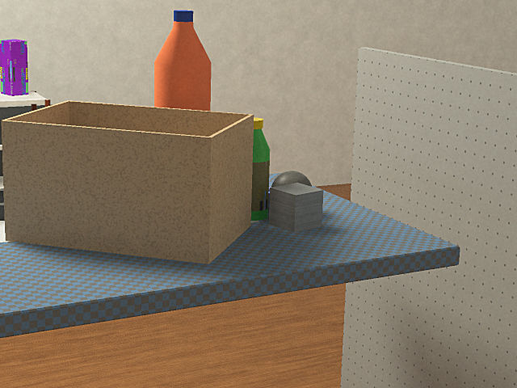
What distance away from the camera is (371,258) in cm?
135.5

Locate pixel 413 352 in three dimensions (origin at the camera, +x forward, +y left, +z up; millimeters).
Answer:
(1827, -286, -293)

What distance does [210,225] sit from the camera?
129.7cm

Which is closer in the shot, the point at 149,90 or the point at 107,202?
the point at 107,202

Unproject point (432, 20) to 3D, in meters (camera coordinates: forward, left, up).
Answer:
(5.735, -1.010, 1.005)

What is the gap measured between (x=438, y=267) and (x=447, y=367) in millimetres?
392

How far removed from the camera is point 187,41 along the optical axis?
1498 millimetres

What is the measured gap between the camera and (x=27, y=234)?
54.00 inches

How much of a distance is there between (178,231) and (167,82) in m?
0.292

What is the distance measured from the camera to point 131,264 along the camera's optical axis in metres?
1.298

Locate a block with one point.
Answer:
[296, 207]

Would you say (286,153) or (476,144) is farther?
(286,153)

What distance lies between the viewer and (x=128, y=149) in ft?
4.269

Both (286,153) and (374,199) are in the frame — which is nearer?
(374,199)

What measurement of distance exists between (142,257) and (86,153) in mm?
157

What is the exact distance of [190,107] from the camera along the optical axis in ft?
4.937

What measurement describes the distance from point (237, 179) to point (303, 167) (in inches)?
165.43

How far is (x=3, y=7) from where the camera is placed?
468.1cm
